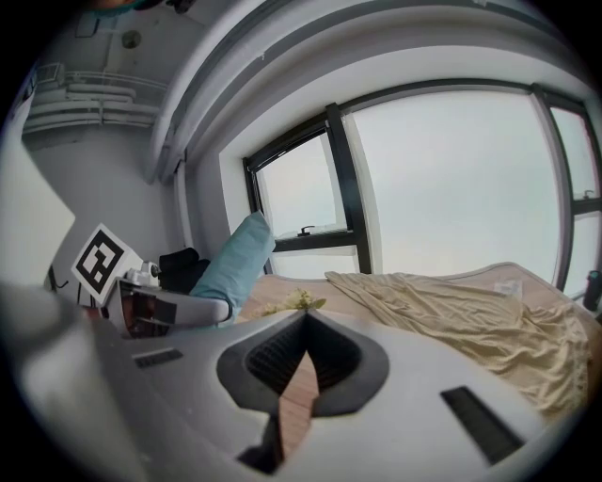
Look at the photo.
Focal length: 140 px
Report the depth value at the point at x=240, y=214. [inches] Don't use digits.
Forty-six inches.
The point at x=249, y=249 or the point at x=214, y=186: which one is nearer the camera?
The point at x=249, y=249.
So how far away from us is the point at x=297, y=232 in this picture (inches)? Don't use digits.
Forty-seven inches.
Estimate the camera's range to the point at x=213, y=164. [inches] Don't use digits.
Forty-three inches.
